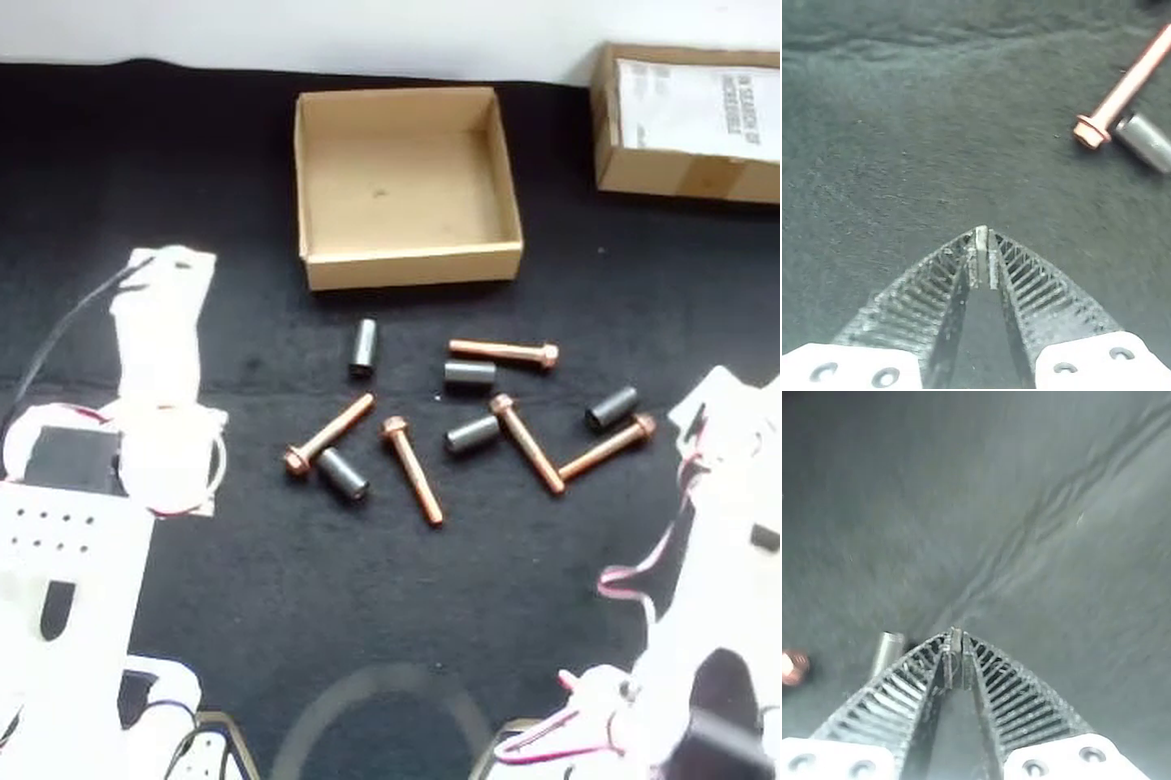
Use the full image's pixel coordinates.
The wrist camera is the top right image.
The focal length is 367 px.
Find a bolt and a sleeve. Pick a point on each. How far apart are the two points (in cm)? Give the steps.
Bolt: pixel (1131, 80), depth ≈ 18.2 cm
Sleeve: pixel (1150, 142), depth ≈ 18.9 cm
Difference across the image ≈ 3.2 cm
Depth difference = 18.9 - 18.2 = 0.7 cm
Distance = √(difference across the image² + depth difference²) = √(3.2² + 0.7²) = 3.3 cm
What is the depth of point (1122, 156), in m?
0.193
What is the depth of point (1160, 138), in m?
0.190
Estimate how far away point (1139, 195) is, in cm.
19.5
